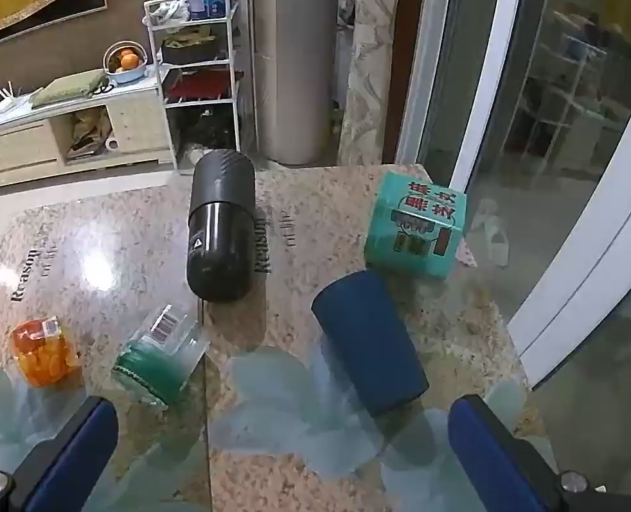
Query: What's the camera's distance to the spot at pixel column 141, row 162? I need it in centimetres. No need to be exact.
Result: Maybe 181 cm.
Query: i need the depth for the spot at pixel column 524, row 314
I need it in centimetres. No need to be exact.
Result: 84 cm, roughly.
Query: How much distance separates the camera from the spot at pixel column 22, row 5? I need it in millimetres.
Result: 1225 mm.
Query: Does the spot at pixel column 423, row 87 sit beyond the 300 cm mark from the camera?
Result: nope
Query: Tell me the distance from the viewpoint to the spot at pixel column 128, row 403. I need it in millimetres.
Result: Roughly 326 mm.
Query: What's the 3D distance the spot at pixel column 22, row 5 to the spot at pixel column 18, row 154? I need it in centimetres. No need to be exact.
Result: ~81 cm
